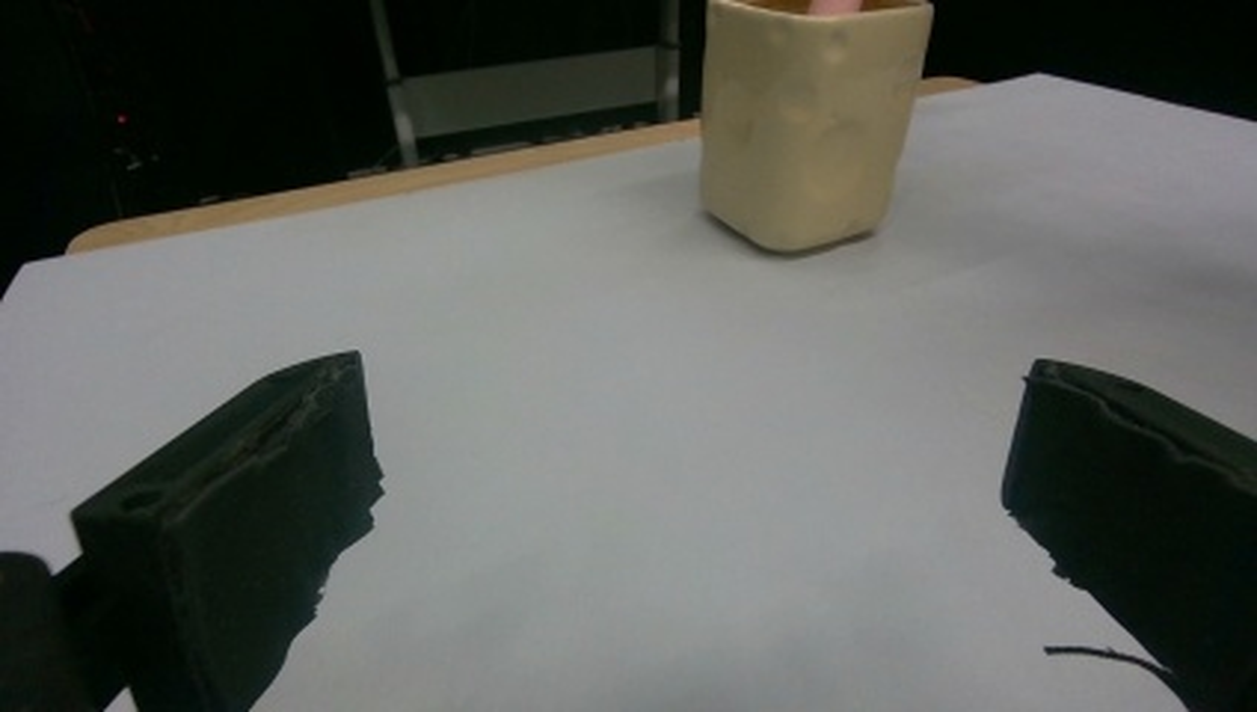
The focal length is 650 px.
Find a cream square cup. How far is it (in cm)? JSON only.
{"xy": [810, 75], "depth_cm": 27.2}
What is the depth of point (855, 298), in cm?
29.9
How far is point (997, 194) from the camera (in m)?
0.391
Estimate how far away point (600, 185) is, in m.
0.410
